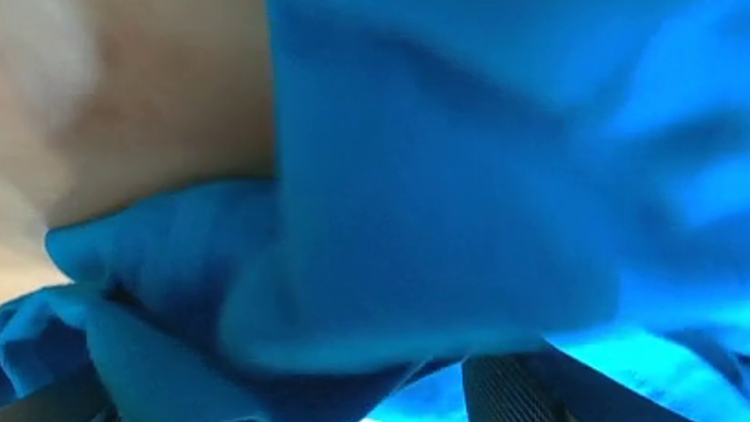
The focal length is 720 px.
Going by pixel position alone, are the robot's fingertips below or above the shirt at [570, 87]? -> In the picture, the robot's fingertips are below the shirt at [570, 87].
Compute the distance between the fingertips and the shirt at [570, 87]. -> The separation between the fingertips and the shirt at [570, 87] measures 79 millimeters.
